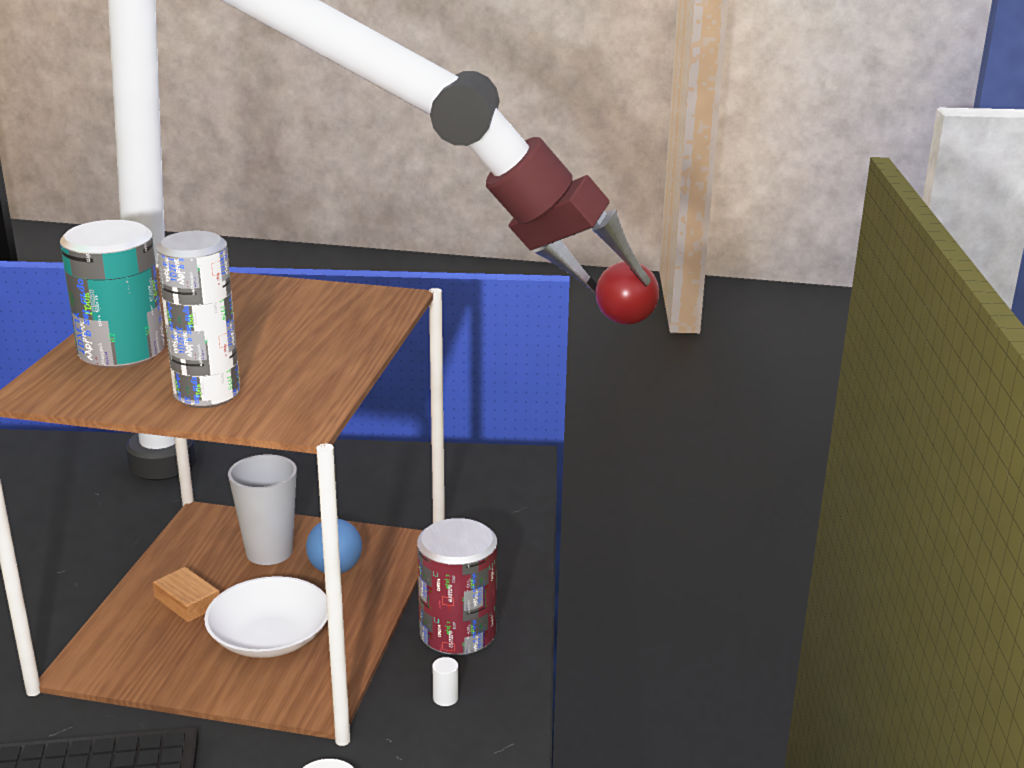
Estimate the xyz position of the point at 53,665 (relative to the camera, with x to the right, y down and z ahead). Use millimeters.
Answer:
(-421, 259, 1163)

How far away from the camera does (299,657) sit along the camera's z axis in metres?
1.18

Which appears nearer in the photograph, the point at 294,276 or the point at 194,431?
the point at 194,431

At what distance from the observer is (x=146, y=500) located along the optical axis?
143.4 cm

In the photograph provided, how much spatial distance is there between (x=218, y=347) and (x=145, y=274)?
0.12 metres

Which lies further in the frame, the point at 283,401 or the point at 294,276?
the point at 294,276

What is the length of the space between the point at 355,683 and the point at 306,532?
260 mm

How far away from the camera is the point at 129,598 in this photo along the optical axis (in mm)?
1256

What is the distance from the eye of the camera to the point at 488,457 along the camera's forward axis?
1.53m

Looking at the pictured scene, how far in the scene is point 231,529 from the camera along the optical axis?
1.37 metres

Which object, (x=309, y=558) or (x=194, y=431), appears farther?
(x=309, y=558)

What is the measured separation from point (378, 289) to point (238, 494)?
25.0 cm

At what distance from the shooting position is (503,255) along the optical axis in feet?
13.19

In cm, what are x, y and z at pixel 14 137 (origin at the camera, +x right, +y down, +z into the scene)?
(-164.0, -81.3, 417.6)

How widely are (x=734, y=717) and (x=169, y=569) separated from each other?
1142mm

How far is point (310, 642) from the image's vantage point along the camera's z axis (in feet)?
3.93

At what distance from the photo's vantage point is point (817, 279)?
3854 millimetres
